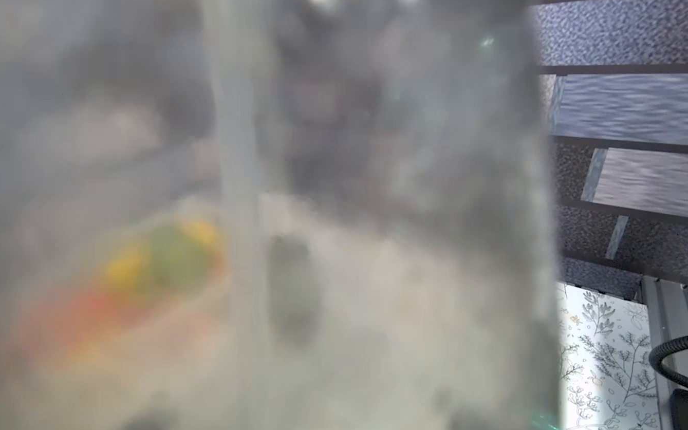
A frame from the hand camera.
What distance separates the spot at pixel (615,256) from the camera? A rough figure will do. Say it as you would aloud.
Answer: Five hundred ninety-one millimetres
Is the spot at pixel (670,107) less than 400 millimetres out from the lens?
Answer: Nope
Distance, the spot at pixel (586,344) to the spot at pixel (665,184)? A rough figure will do. Say it as you would aloud.
Answer: Two hundred forty-three millimetres
Give me the range from the camera to the spot at pixel (613,394). A rough figure will do. Say it as you would aloud.
Answer: Four hundred eight millimetres
How far off is the spot at pixel (649,89) from whoever took this picture? A rough figure will do. Say it as you would aloud.
Answer: Four hundred ninety-three millimetres
How much extra distance from the camera does the spot at pixel (586,344) have compared with the spot at pixel (564,428)? A rough figure will do. Say it as you would aloud.
Answer: Ninety millimetres
